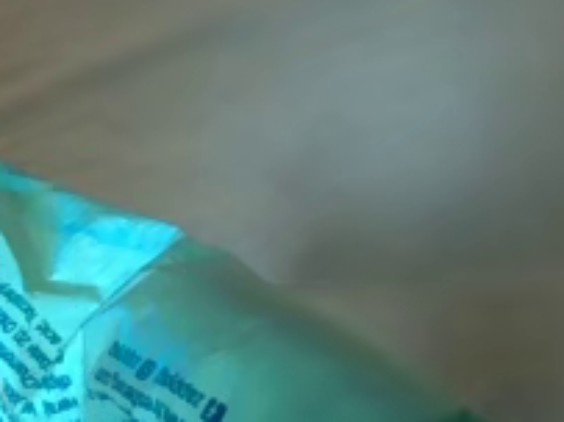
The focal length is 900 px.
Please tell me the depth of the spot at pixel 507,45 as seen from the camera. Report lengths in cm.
Its depth is about 34.6 centimetres.
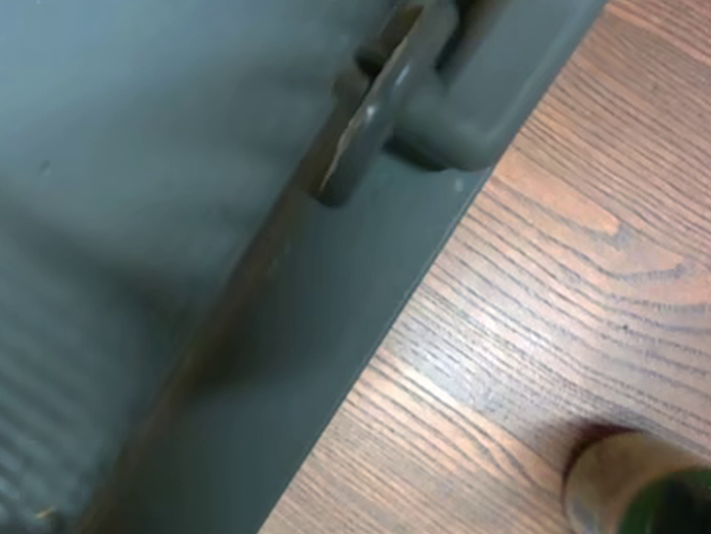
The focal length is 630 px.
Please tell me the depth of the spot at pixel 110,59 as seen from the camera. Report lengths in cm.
Its depth is about 30.5 centimetres.
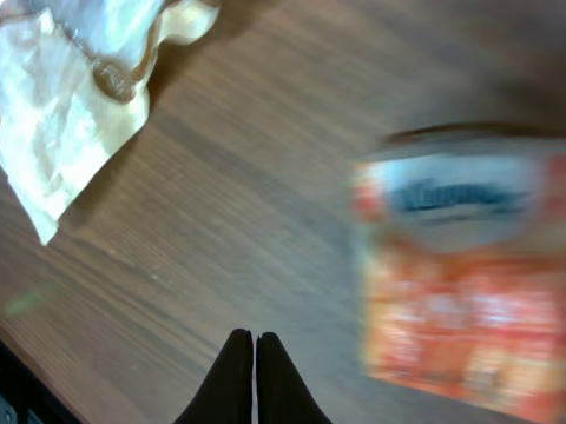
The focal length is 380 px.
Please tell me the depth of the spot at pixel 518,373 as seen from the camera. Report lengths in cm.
Its depth is about 10.1 centimetres.
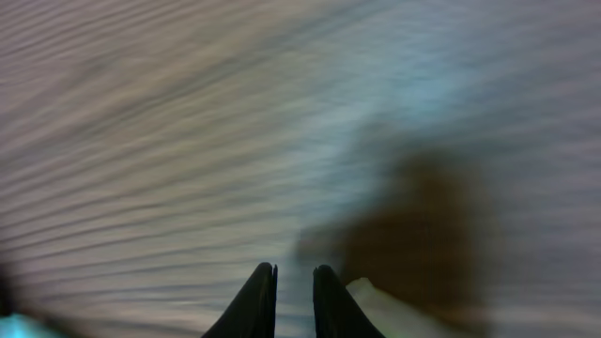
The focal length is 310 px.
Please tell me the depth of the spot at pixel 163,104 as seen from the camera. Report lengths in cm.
Its depth is about 13.6 centimetres.
